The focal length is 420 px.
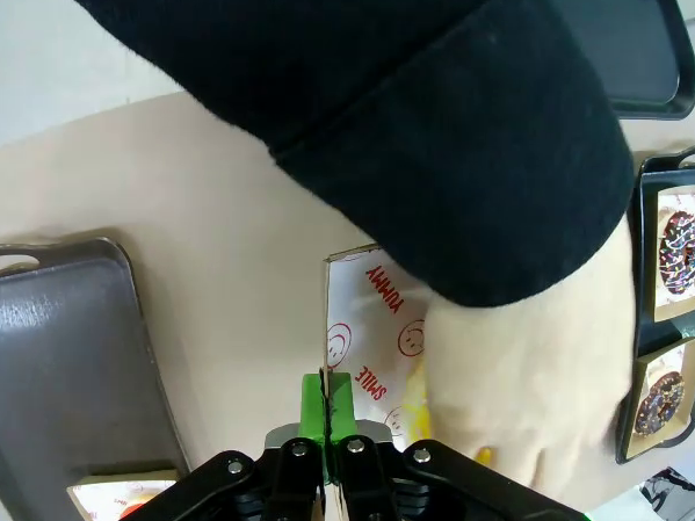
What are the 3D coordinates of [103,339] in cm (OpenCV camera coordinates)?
(-21.5, 6.9, 32.4)

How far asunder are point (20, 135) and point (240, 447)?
35.9cm

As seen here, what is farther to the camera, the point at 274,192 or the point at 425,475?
the point at 274,192

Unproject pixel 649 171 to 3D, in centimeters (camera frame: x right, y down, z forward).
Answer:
(32.8, -9.8, 36.7)

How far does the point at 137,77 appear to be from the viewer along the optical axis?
0.972ft

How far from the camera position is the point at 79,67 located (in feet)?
0.94

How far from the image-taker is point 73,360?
0.32 meters

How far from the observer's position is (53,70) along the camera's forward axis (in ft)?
0.92

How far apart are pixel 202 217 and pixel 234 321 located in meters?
0.09

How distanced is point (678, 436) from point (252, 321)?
610 millimetres

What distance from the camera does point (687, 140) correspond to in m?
0.38

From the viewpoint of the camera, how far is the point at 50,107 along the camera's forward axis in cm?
28.6

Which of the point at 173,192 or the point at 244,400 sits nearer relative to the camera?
the point at 173,192

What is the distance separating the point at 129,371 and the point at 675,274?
1.839 feet

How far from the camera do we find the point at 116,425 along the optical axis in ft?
1.11

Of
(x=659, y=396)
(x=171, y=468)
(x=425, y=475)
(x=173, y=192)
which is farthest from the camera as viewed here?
(x=659, y=396)

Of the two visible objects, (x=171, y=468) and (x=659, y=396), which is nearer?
(x=171, y=468)

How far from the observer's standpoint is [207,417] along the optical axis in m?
0.35

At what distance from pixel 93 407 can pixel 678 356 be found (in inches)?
25.87

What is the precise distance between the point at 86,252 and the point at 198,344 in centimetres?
12.5

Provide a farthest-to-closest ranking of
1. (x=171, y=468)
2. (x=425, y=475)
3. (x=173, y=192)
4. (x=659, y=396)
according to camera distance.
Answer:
(x=659, y=396)
(x=171, y=468)
(x=173, y=192)
(x=425, y=475)

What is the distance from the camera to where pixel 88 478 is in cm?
33.4

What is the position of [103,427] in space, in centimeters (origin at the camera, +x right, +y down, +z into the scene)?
(-23.5, 16.1, 33.6)
